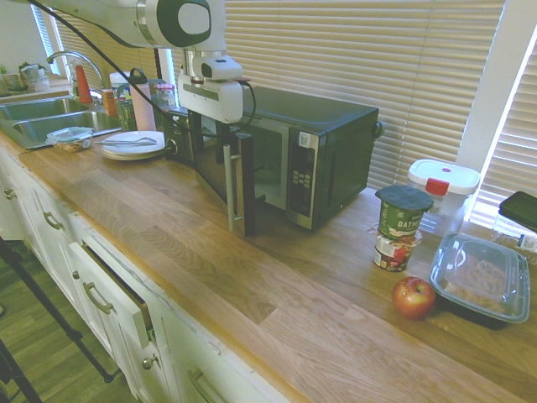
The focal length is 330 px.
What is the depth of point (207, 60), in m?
0.60
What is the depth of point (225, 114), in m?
0.62
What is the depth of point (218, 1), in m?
0.58
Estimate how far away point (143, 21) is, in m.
0.52
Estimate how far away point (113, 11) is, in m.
0.54
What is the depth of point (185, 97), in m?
0.72
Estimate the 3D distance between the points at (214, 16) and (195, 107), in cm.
18.0
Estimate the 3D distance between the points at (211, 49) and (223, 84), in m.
0.07
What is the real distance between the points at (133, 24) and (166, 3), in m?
0.08
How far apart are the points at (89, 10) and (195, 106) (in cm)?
24.2
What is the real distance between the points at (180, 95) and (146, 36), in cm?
19.7
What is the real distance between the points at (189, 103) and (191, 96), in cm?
2.3
